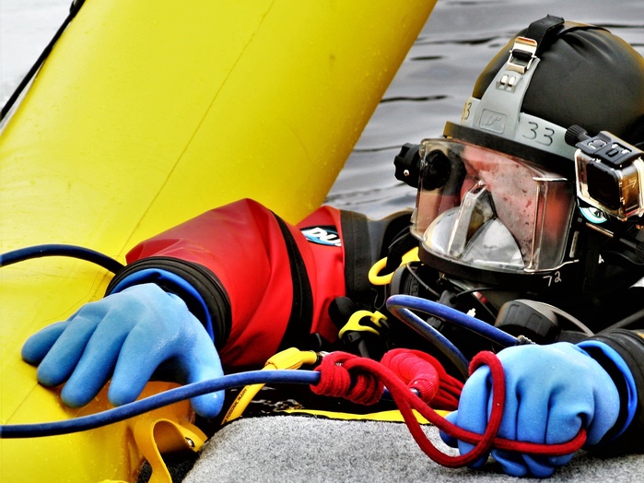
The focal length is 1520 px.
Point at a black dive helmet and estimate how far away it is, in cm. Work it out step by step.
Location: (536, 168)
Opposite edges: (467, 281), (627, 43)
Size in pixels = sqrt((627 - 467)^2 + (281 - 43)^2) = 287 px
Physical size ≈ 29.7 cm
Distance = focal length * physical size / size in pixels = 1520 * 29.7 / 287 = 157.3 cm
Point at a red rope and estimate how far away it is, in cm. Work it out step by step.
Location: (381, 375)
Opposite edges: (319, 366), (575, 451)
Size in pixels = sqrt((575 - 319)^2 + (451 - 366)^2) = 270 px
Physical size ≈ 23.8 cm
Distance = focal length * physical size / size in pixels = 1520 * 23.8 / 270 = 134.0 cm
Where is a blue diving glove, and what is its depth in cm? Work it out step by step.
Location: (125, 348)
Opposite edges: (22, 350), (214, 347)
Size in pixels = sqrt((214 - 22)^2 + (350 - 347)^2) = 192 px
Physical size ≈ 18.3 cm
Distance = focal length * physical size / size in pixels = 1520 * 18.3 / 192 = 144.9 cm
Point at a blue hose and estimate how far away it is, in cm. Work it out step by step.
Location: (449, 316)
Opposite edges: (387, 303), (521, 343)
Size in pixels = sqrt((521 - 387)^2 + (343 - 303)^2) = 140 px
Physical size ≈ 13.0 cm
Distance = focal length * physical size / size in pixels = 1520 * 13.0 / 140 = 141.1 cm
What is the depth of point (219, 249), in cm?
165.3
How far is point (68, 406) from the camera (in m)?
1.425
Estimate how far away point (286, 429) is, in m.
1.422
